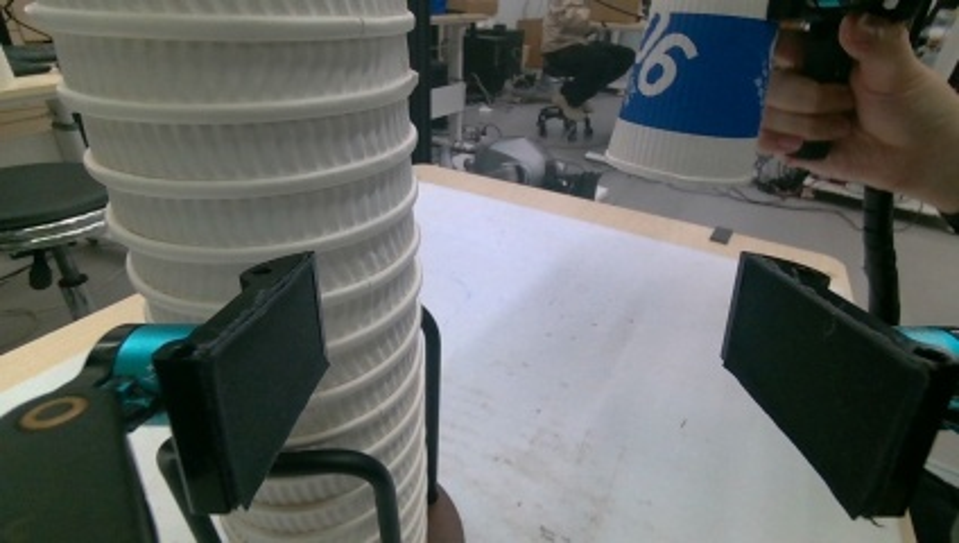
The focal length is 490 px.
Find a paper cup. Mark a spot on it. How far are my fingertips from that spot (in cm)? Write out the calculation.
Where the fingertips would meet: at (521, 303), depth ≈ 11.4 cm
Paper cup: at (690, 114), depth ≈ 23.4 cm
Ahead = object depth - fingertip depth = 23.4 - 11.4 = 12.0 cm
Right of the fingertips ≈ 9.1 cm
Down from the fingertips ≈ -8.3 cm
Distance = √(ahead² + right² + down²) = √(12.0² + 9.1² + (-8.3)²) = 17.2 cm
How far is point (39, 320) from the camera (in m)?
1.399
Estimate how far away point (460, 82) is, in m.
2.776
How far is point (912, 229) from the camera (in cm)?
227.2
